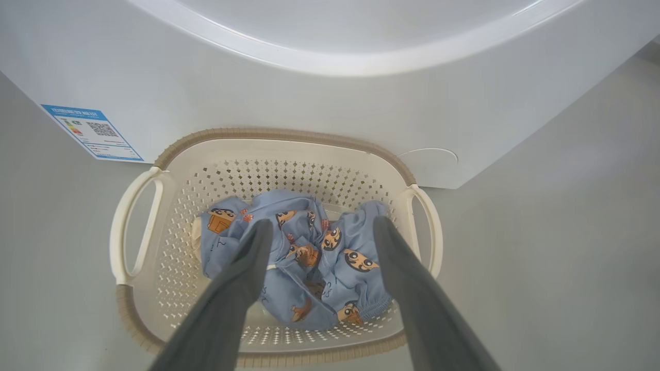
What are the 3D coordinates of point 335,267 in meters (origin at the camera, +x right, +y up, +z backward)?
(0.007, -0.091, -0.263)

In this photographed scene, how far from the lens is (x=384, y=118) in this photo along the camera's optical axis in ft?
0.917

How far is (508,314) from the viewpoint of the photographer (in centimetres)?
37.1

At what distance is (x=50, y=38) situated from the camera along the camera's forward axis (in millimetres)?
186

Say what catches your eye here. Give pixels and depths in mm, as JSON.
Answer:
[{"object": "basket", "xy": [278, 135], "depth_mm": 296}, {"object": "clothes", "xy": [304, 242], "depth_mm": 306}, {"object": "blue label", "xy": [91, 133], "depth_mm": 291}]

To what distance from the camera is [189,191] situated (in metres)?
0.291

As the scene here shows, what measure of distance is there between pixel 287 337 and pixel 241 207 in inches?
6.42

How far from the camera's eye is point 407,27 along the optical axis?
205 mm

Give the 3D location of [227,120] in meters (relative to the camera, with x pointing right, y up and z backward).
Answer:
(-0.110, 0.063, -0.279)

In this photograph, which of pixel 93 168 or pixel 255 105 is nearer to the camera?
pixel 255 105

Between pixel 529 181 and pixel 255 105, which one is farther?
pixel 529 181

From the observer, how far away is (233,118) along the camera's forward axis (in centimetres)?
27.6

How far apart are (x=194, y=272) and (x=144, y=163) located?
192 millimetres

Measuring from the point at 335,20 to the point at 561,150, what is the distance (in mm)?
662

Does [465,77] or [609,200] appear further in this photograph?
[609,200]

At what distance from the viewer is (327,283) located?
0.847 feet

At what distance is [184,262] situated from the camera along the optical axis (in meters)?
0.284

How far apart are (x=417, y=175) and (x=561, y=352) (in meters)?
0.338
